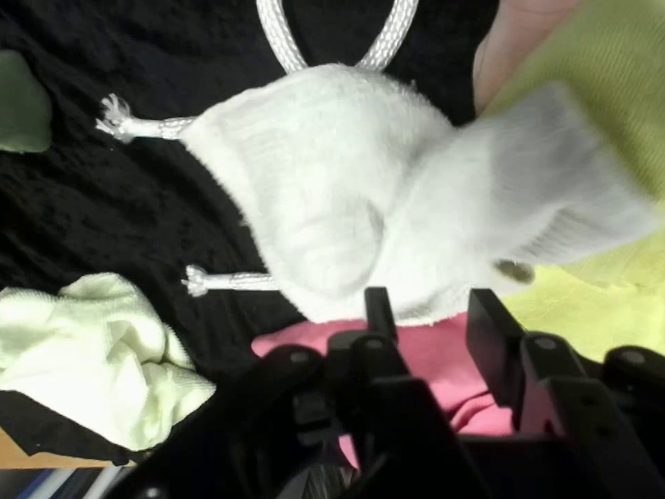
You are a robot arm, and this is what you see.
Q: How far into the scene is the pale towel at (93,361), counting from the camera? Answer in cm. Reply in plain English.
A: Looks like 39.9 centimetres.
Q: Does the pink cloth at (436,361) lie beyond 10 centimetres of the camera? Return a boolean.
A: True
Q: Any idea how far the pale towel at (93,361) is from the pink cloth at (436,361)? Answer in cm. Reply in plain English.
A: Roughly 26.5 centimetres.
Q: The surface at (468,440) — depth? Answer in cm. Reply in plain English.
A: Maybe 9.5 centimetres.
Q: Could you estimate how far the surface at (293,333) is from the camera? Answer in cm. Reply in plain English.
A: Somewhere near 38.1 centimetres.
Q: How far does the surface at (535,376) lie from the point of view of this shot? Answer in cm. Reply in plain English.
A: Around 11.2 centimetres.
